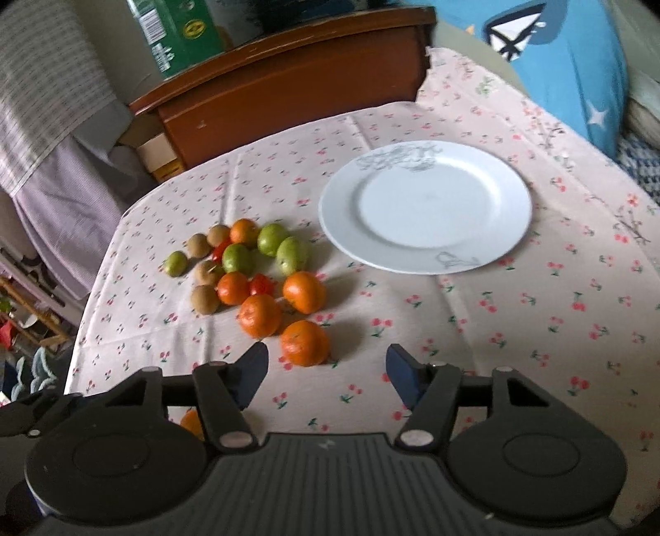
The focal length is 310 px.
[request] Depth reading at the green carton at [181, 32]?
(A) 305 mm
(B) 596 mm
[reply] (A) 305 mm
[request] Which would the camera see as farther away: the surface at [324, 125] or the plate at [425, 205]?
(A) the surface at [324, 125]
(B) the plate at [425, 205]
[reply] (A) the surface at [324, 125]
[request] What depth does the camera see the surface at [188, 124] at?
(A) 434 mm
(B) 648 mm
[reply] (A) 434 mm
[request] Depth to the surface at [201, 207], please.
(A) 401 mm
(B) 663 mm
[reply] (A) 401 mm
